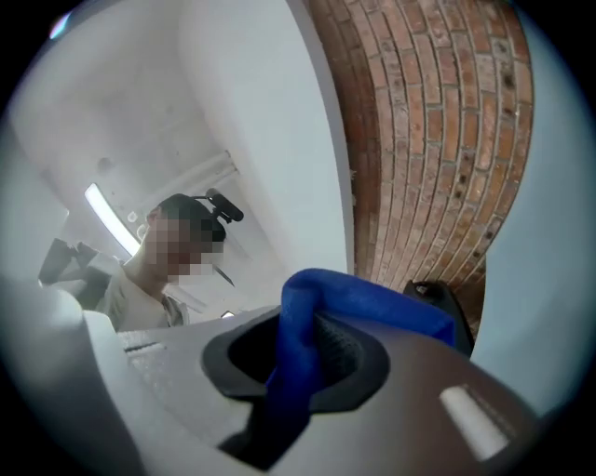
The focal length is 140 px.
Camera distance of the point at (216, 295), in inches? Format: JSON
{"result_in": 81.5}
How much distance separates the camera from the cloth at (303, 354), in inches? Format: JSON
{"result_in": 3.1}
Which one's further back, the point at (177, 167) or the point at (231, 259)? Format: JSON
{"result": "point at (231, 259)"}
